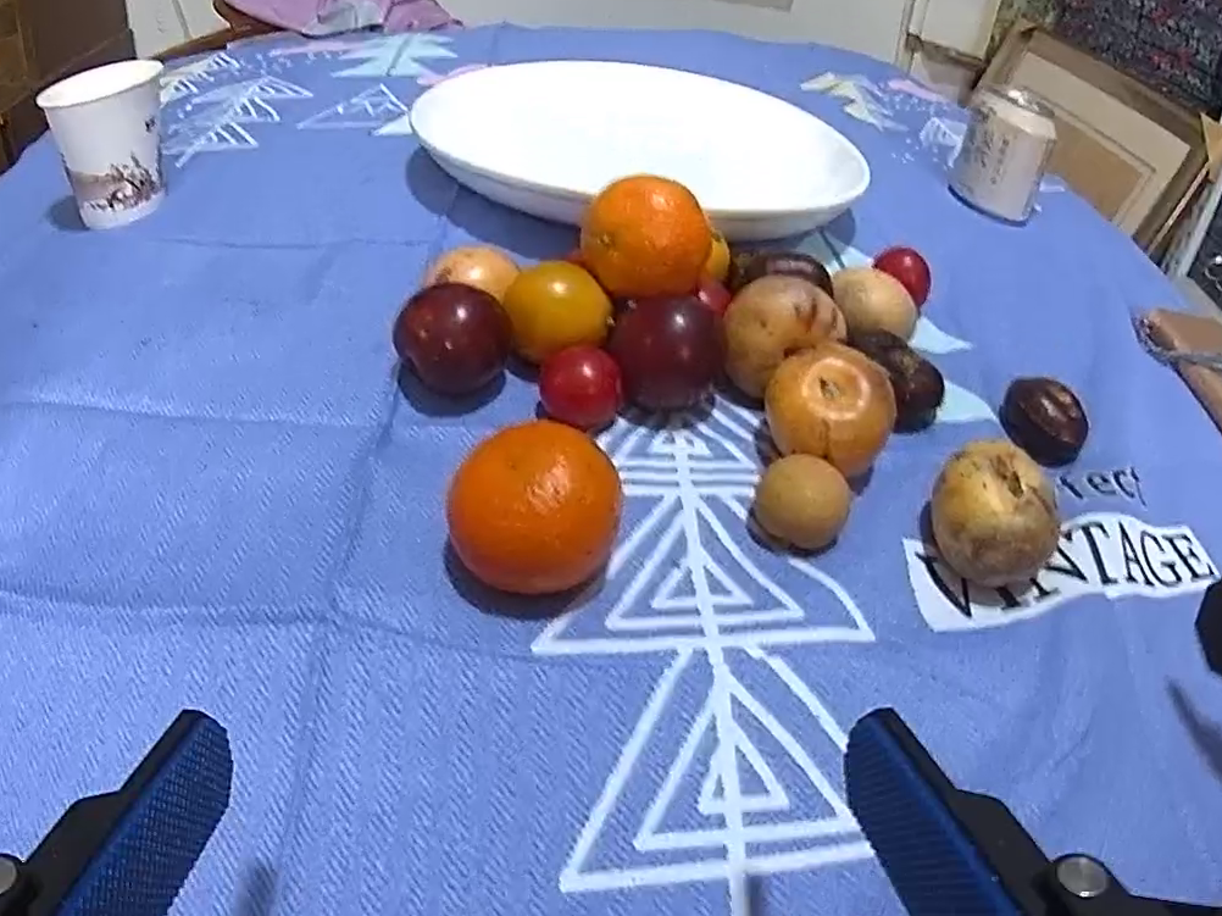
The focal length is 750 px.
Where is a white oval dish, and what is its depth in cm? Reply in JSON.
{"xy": [537, 138], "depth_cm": 41.6}
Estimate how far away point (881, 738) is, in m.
0.100
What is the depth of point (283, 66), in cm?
55.4
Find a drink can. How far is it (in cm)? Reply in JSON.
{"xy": [1005, 154], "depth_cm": 39.3}
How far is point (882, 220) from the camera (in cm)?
39.8
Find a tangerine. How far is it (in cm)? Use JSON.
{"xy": [531, 501], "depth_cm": 18.2}
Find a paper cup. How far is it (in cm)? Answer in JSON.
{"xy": [104, 110], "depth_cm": 30.1}
